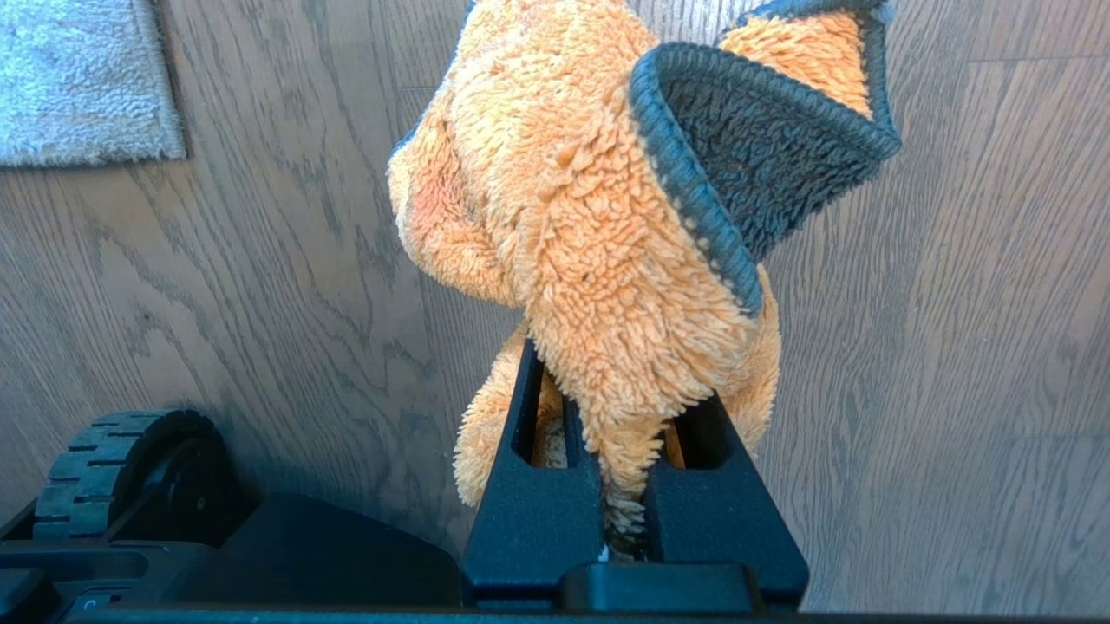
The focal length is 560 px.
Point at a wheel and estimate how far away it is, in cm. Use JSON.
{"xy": [101, 471], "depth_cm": 38.3}
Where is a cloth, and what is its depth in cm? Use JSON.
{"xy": [87, 94], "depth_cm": 35.8}
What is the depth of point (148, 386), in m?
0.479
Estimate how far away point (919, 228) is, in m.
0.427
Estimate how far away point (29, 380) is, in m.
0.475
